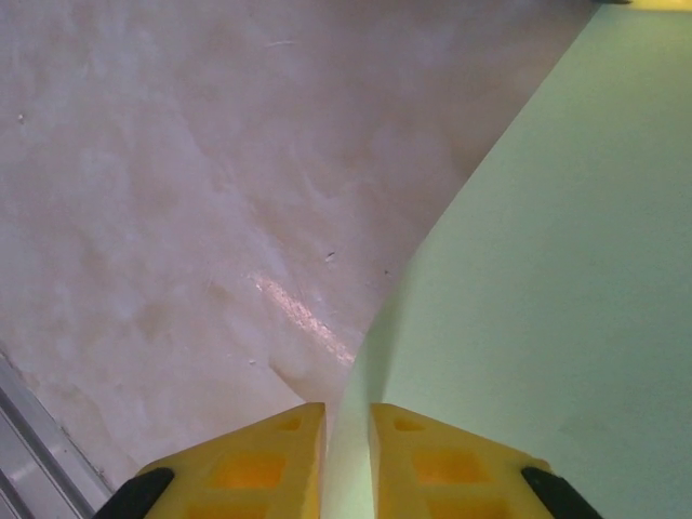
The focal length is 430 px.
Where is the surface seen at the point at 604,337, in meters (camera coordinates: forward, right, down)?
(0.094, 0.058, 0.017)

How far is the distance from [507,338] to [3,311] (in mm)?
198

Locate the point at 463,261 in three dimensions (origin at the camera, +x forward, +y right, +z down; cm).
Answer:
(10.6, 2.9, -0.1)

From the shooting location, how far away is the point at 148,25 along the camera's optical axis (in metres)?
0.142

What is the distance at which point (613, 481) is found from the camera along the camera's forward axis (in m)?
0.095

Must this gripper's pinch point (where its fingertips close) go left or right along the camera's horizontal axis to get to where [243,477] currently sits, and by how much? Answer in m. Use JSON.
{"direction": "left", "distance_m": 0.018}

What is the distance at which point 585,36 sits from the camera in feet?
0.308

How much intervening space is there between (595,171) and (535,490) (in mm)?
70

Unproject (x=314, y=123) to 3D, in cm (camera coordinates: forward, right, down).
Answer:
(12.0, -0.9, -4.0)

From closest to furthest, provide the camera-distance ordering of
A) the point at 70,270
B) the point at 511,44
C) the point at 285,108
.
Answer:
the point at 511,44
the point at 285,108
the point at 70,270

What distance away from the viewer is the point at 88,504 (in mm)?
161

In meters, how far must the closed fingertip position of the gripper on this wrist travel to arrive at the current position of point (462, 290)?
0.042

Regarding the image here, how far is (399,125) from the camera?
4.35 inches

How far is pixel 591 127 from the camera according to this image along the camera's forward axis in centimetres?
9.4

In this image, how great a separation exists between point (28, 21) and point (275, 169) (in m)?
0.129

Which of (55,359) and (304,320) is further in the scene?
(55,359)

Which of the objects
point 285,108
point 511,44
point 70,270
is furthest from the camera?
point 70,270

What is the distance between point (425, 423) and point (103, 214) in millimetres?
135

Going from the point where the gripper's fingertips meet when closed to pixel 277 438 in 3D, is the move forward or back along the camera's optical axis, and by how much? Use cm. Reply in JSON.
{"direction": "back", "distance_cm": 2.0}

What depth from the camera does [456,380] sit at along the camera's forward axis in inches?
4.23

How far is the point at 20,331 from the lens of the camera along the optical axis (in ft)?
0.569

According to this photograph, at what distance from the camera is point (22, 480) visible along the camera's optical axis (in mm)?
176

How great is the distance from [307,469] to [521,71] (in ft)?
0.316

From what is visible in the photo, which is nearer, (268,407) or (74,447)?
(268,407)

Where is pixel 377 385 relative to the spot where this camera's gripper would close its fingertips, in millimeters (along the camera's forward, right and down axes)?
(22, 8, -2)

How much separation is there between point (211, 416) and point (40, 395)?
8.6 centimetres

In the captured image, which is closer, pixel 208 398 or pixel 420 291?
pixel 420 291
